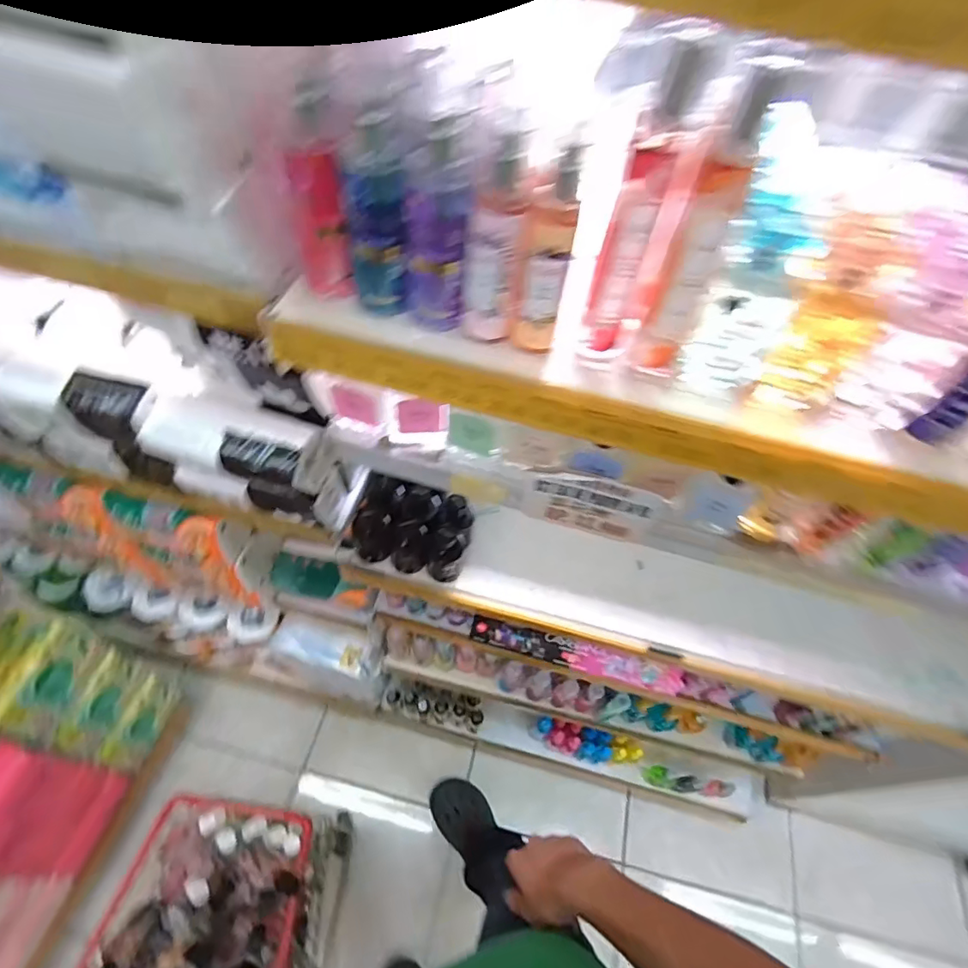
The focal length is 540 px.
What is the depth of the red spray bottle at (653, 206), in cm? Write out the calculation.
Edges: (719, 50), (629, 359)
Actual size ~ 20.5 cm
Apparent size = sqrt((719 - 629)**2 + (359 - 50)**2) = 322 px
Depth = focal length * actual size / apparent size = 540 * 20.5 / 322 = 34.4 cm
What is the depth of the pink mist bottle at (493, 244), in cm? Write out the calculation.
Edges: (513, 122), (481, 342)
Actual size ~ 15.2 cm
Apparent size = sqrt((513 - 481)**2 + (342 - 122)**2) = 222 px
Depth = focal length * actual size / apparent size = 540 * 15.2 / 222 = 37.0 cm
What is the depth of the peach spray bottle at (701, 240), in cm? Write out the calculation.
Edges: (758, 71), (649, 375)
Actual size ~ 20.3 cm
Apparent size = sqrt((758 - 649)**2 + (375 - 71)**2) = 323 px
Depth = focal length * actual size / apparent size = 540 * 20.3 / 323 = 33.9 cm
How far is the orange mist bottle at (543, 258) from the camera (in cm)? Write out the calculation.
Edges: (568, 140), (526, 351)
Actual size ~ 14.7 cm
Apparent size = sqrt((568 - 526)**2 + (351 - 140)**2) = 215 px
Depth = focal length * actual size / apparent size = 540 * 14.7 / 215 = 36.9 cm
